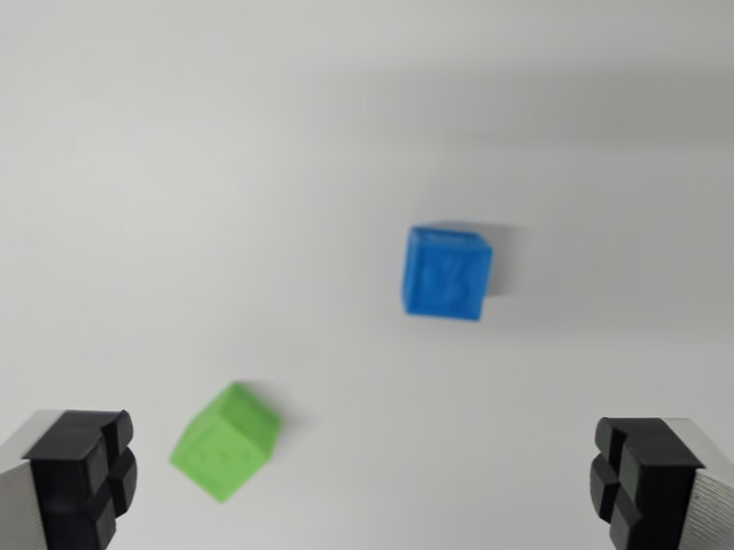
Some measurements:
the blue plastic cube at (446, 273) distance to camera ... 40 centimeters
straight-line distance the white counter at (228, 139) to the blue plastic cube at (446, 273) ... 19 centimeters
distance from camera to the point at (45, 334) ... 46 centimeters
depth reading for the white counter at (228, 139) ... 43 centimeters
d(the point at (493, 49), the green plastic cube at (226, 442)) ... 34 centimeters
